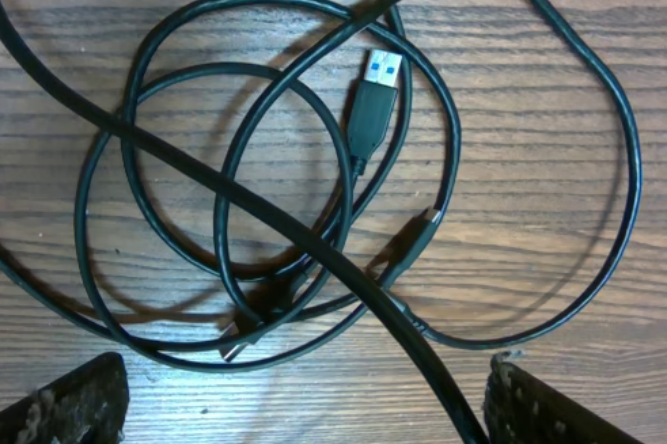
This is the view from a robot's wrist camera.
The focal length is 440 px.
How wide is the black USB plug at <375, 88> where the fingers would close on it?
About 15 mm

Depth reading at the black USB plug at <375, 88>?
About 168 mm

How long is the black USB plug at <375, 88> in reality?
About 47 mm

